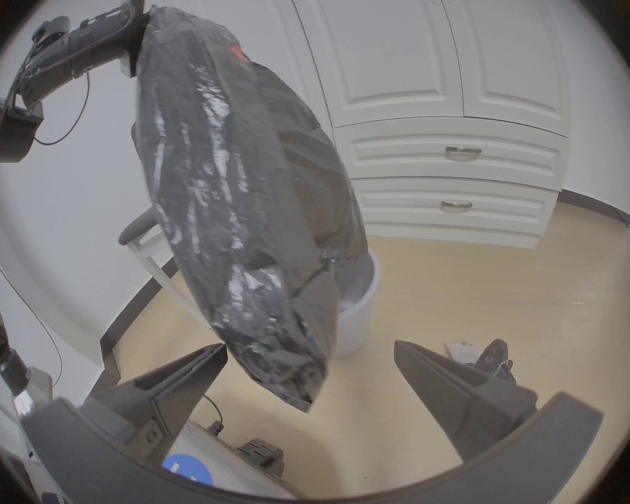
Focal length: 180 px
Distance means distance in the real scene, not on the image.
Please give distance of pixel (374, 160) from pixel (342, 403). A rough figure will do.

Approx. 0.69m.

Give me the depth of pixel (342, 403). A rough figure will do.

Approx. 0.34m.

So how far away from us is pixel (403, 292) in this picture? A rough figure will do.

Approx. 0.53m.

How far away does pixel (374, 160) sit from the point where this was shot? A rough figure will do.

Approx. 0.55m.

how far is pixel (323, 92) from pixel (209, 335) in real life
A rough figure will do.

Approx. 0.91m.

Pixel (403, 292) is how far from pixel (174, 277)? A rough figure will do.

Approx. 1.25m.

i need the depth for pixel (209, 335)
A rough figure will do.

Approx. 0.57m.

